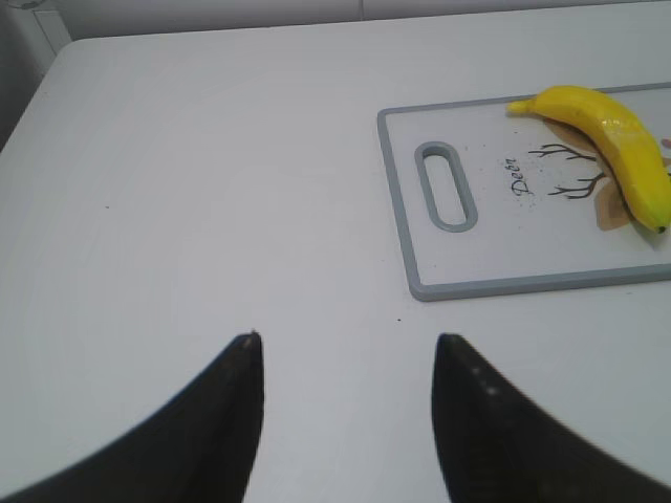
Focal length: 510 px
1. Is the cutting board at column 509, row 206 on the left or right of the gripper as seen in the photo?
right
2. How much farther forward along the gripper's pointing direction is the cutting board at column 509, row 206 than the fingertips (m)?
That'd be 0.322 metres.
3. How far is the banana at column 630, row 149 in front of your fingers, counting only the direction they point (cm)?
33.3 centimetres.
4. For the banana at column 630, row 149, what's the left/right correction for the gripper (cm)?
24.1 centimetres to the right or so.
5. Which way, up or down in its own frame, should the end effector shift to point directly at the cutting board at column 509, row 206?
It's down.
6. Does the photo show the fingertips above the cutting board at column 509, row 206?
No.
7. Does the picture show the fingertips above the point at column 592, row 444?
Yes.
